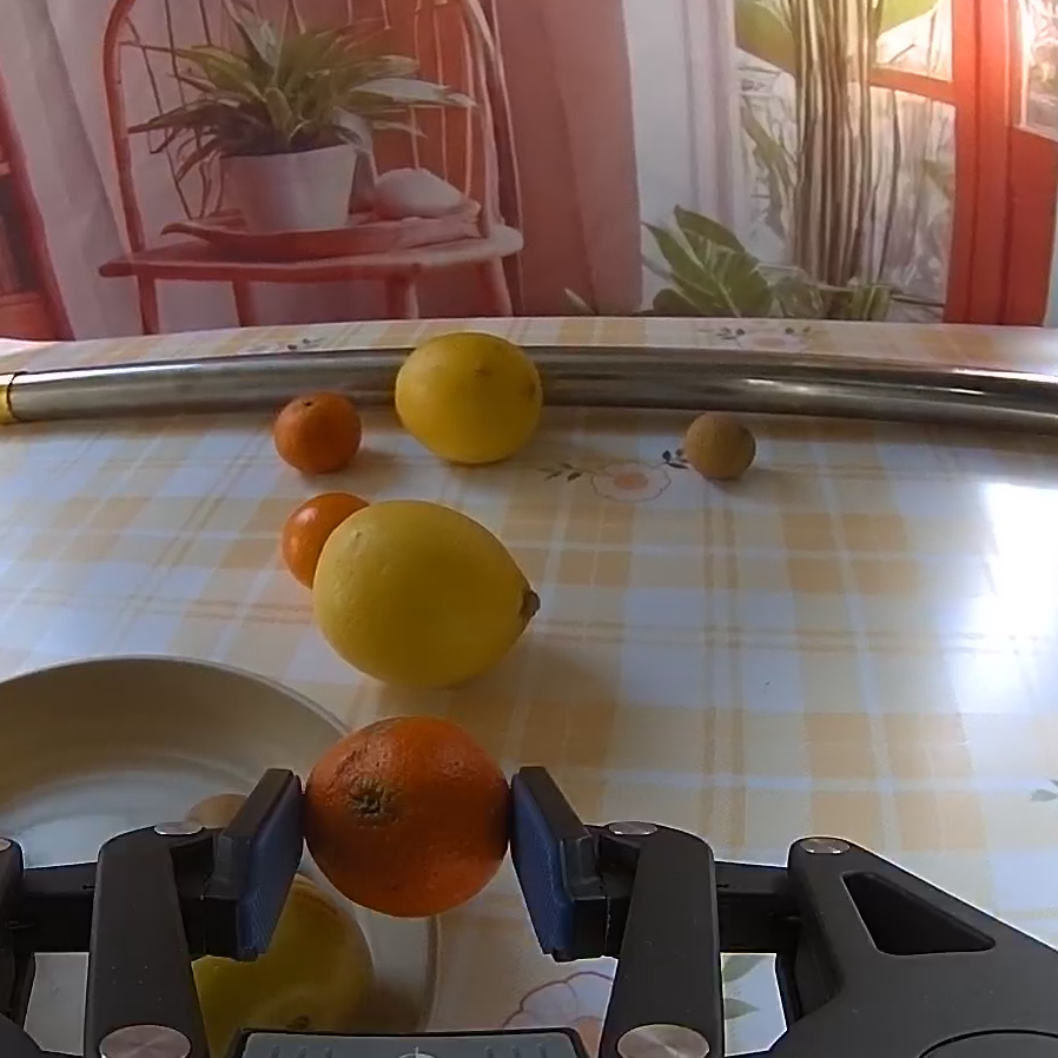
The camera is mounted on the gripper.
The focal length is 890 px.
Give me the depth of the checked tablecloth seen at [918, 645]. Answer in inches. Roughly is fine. 10
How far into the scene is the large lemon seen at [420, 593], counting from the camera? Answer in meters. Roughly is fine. 0.24
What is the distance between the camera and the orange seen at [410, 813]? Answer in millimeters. 133
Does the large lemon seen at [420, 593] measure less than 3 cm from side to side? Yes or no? no
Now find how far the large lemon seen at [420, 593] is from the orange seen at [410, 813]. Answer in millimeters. 113
